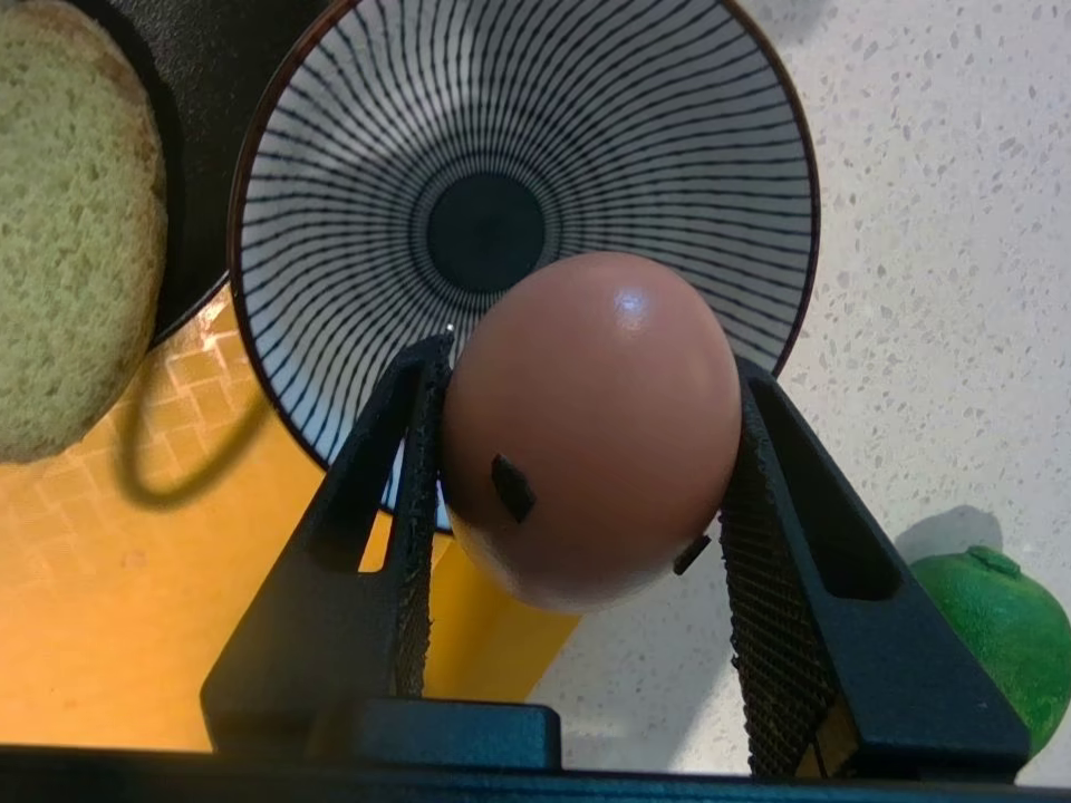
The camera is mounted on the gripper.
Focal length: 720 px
Question: Which way would a fan aimed from the brown egg at 592,392 at the lime push the air, left or right as seen by the camera?
Options: left | right
Answer: right

Question: From the camera's view, which of the two is not the rightmost: the brown egg at 592,392 or the lime?
Options: the brown egg | the lime
Answer: the brown egg

Question: If this image loads line by line from the bottom up, which of the lime or the brown egg at 592,392 appears on screen first?
Options: the brown egg | the lime
Answer: the lime

